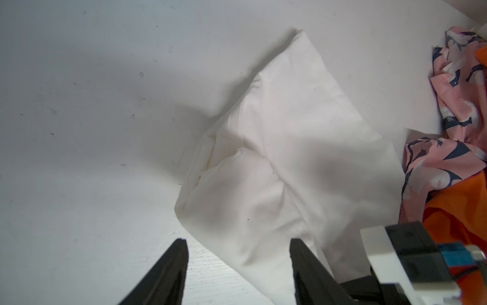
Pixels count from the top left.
Operator: How far must I translate sideways so my jaws align with the cloth at pixel (295, 170)?
a: 3 inches right b: 3 inches left
Robot: a
Operator: After going 8 inches forward, am I still short of the cloth at pixel (295, 170)?
a: Yes b: No
Robot: b
